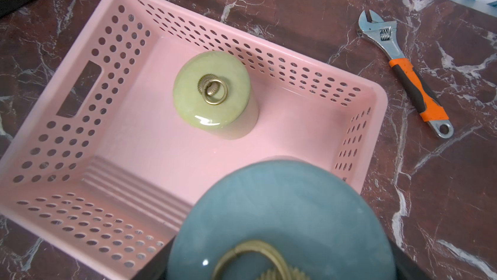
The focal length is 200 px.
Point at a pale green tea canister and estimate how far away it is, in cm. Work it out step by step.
Position in the image: (213, 95)
Edges: (203, 130), (233, 56)
Size in the image = sqrt((233 - 203)^2 + (130 - 56)^2) = 80 px
Physical size: about 7.6 cm
Depth = focal length * physical size / size in the image = 200 * 7.6 / 80 = 19.0 cm
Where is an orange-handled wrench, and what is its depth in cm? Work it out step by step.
Position in the image: (377, 31)
Edges: (369, 15), (453, 131)
Size in the image = sqrt((453 - 369)^2 + (131 - 15)^2) = 143 px
Physical size: about 19.1 cm
Depth = focal length * physical size / size in the image = 200 * 19.1 / 143 = 26.7 cm
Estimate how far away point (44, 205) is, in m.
0.22
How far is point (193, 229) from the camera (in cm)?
6.8
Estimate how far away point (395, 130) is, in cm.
27.9
